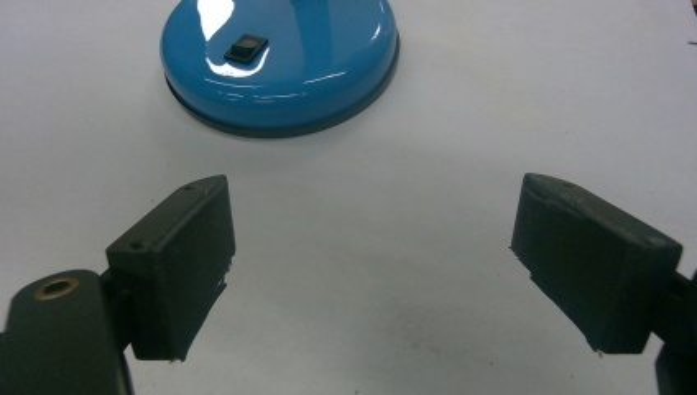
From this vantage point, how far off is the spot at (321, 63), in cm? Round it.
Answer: 19
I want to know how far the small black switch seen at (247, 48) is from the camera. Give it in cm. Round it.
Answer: 19
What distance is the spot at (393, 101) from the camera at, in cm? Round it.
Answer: 20
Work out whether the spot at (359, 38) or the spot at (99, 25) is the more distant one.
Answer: spot at (99, 25)
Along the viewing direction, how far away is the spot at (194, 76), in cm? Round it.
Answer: 19
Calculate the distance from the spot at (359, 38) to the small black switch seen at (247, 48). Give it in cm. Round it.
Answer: 6
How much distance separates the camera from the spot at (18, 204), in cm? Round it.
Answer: 17
